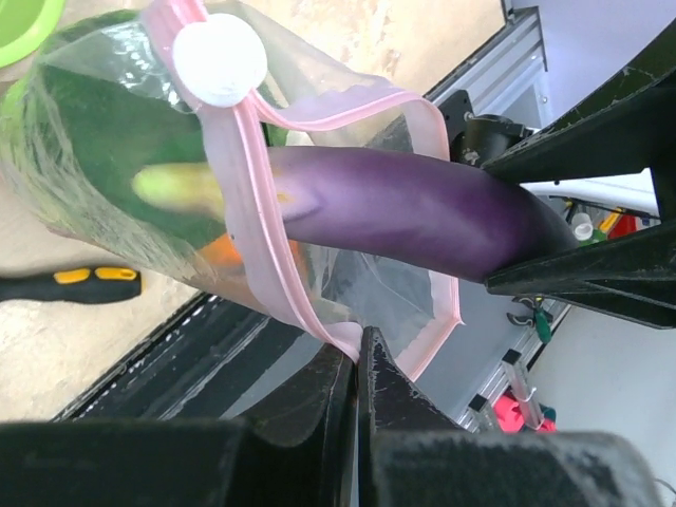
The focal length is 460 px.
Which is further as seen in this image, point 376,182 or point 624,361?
point 624,361

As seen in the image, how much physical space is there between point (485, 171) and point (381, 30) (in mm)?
366

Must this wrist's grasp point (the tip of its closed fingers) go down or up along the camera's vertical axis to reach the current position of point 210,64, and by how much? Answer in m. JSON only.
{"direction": "up", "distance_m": 0.066}

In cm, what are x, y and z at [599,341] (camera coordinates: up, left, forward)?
(-49.1, -145.3, 238.4)

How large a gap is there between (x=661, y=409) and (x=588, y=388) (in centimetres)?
33.3

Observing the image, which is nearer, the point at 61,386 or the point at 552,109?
the point at 61,386

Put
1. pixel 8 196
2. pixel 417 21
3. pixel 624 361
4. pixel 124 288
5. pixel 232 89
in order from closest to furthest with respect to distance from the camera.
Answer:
pixel 232 89 < pixel 8 196 < pixel 124 288 < pixel 417 21 < pixel 624 361

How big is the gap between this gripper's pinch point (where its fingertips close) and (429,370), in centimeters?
58.5

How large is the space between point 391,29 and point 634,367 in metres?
2.404

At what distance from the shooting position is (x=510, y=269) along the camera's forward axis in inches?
7.18

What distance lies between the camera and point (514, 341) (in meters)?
0.845

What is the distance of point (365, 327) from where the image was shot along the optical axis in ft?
0.435

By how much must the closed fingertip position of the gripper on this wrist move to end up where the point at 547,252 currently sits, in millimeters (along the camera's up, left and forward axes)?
(25, -85, 45)

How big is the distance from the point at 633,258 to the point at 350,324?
97 mm

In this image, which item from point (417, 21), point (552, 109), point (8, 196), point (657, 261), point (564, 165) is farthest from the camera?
point (552, 109)

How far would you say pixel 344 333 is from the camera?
12.8 cm

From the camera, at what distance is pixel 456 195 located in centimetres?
17.2

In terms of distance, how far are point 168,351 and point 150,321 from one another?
3.4 centimetres

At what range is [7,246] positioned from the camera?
35.0cm

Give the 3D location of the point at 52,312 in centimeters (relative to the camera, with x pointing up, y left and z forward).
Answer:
(-4.6, 22.2, 37.8)

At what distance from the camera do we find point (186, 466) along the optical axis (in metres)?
0.032

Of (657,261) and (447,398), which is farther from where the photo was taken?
(447,398)

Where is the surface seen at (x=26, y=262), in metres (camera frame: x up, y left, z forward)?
(-0.007, 0.228, 0.359)

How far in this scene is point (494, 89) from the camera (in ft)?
2.066

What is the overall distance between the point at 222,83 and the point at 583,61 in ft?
2.315

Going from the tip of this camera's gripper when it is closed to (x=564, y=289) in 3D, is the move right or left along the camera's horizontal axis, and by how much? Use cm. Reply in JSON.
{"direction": "right", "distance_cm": 8.5}

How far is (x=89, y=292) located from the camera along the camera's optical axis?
36.6 centimetres
